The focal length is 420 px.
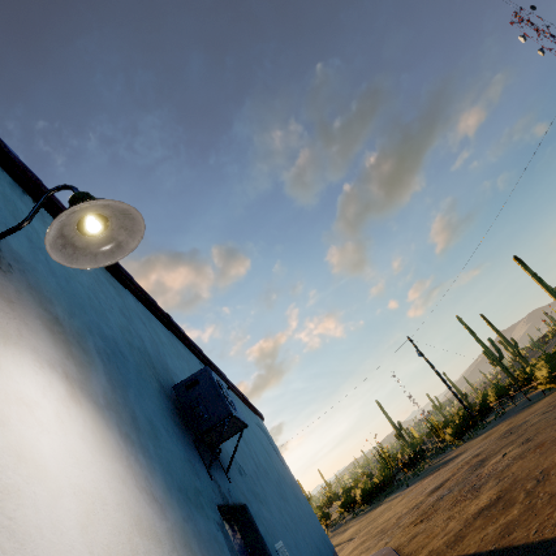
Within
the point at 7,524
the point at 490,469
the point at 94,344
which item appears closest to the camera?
the point at 7,524

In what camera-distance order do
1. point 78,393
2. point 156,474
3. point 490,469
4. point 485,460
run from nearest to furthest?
1. point 78,393
2. point 156,474
3. point 490,469
4. point 485,460

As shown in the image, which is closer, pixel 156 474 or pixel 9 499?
pixel 9 499

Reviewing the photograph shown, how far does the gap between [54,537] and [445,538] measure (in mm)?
8927

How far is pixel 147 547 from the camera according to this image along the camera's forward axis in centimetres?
194

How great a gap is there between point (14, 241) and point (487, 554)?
7016 mm

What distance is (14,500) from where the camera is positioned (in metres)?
1.35

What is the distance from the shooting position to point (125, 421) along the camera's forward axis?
258 centimetres

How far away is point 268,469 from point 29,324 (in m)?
6.55

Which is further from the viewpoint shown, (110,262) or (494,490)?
(494,490)

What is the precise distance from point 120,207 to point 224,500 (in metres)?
2.74

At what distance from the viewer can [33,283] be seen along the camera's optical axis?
2501mm

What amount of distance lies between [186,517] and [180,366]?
2.82m

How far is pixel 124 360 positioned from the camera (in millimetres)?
3276

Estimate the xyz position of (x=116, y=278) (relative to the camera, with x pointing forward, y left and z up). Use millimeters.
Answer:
(4710, 1752, -12)

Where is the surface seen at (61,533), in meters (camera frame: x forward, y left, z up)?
(1.46, 0.73, -0.88)

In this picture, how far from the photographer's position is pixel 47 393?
192 centimetres

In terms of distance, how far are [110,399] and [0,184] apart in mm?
1669

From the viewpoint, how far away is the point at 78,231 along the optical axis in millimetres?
2171

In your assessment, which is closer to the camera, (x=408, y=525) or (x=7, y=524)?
(x=7, y=524)

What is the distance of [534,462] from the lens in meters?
8.79

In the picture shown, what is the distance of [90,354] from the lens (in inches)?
106

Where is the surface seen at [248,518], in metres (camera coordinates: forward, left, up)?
(4.23, 0.29, -2.47)
